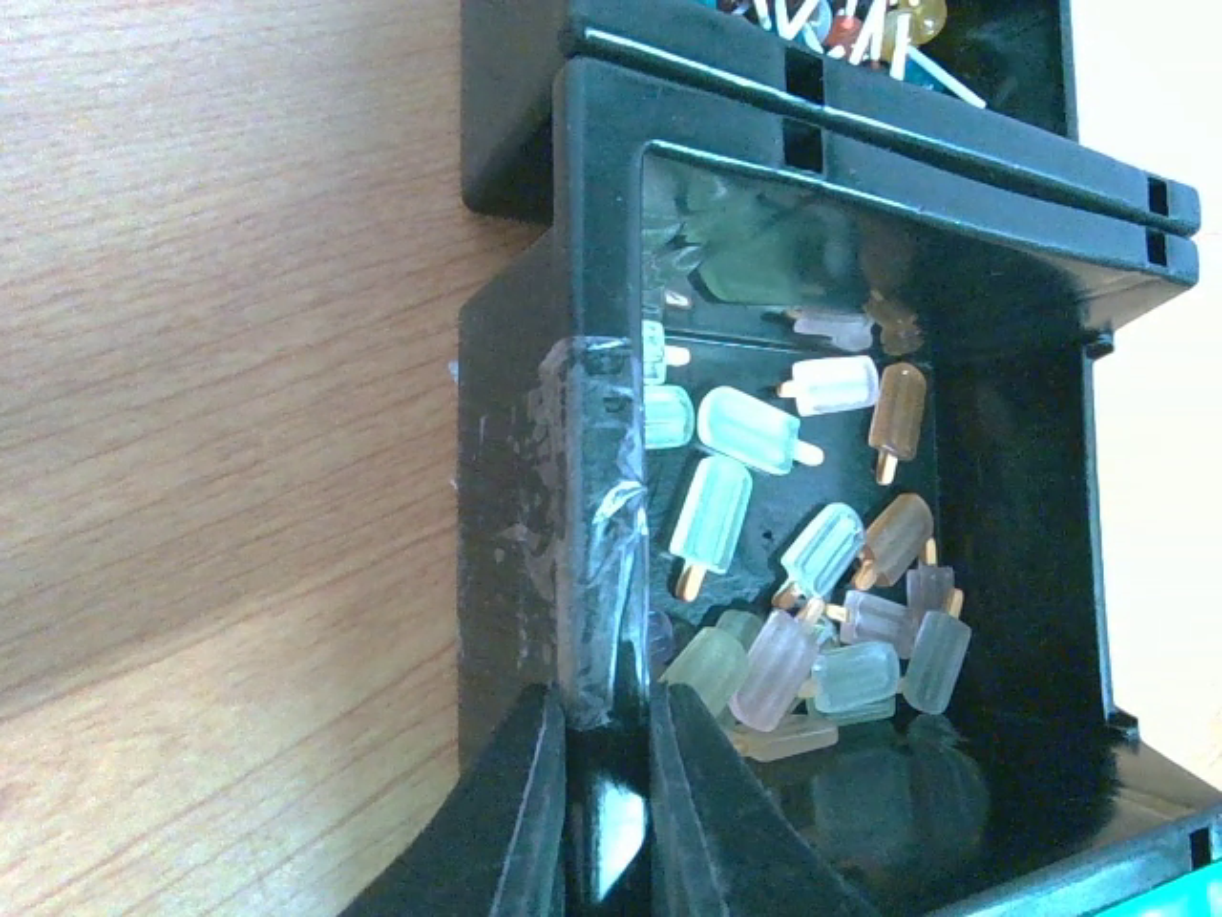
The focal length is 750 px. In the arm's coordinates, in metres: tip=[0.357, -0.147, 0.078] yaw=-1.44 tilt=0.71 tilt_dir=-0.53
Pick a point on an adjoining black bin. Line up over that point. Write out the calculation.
Adjoining black bin: pixel (1033, 793)
Going straight down, the gripper lands at: (609, 731)
Offset right in the image ~ 0.111 m
Offset up in the image ~ -0.030 m
Image right, in the arm's axes = (cos(yaw), sin(yaw)) = (cos(-1.44), sin(-1.44)) = (0.130, -0.991)
Image up, in the arm's axes = (-sin(yaw), cos(yaw)) = (0.991, 0.130)
Move = offset right * image right + offset up * image up = 0.111 * (0.130, -0.991) + (-0.030) * (0.991, 0.130) = (-0.015, -0.114) m
New position = tip + move = (0.357, -0.147) + (-0.015, -0.114) = (0.342, -0.261) m
Length of the move = sqrt((-0.015)**2 + (-0.114)**2) = 0.115 m
Lined up to begin with (within 0.02 m)? 0.115 >= 0.02, so no
